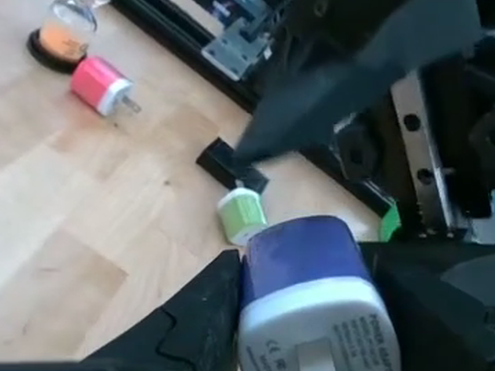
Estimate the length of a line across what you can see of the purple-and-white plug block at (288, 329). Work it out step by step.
Real size ≈ 2.8 cm
Edges: (238, 350), (378, 294)
Apparent size = √((378 - 238)² + (350 - 294)²) = 151 px
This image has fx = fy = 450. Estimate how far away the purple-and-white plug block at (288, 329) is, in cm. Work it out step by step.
Distance from the camera = focal length · real size / apparent size = 450 · 2.8 / 151 = 8.3 cm
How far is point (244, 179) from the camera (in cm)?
38.2
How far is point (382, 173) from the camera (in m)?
0.18
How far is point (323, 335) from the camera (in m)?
0.08
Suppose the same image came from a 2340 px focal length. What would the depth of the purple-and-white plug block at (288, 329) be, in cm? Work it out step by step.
Distance from the camera = focal length · real size / apparent size = 2340 · 2.8 / 151 = 43.4 cm
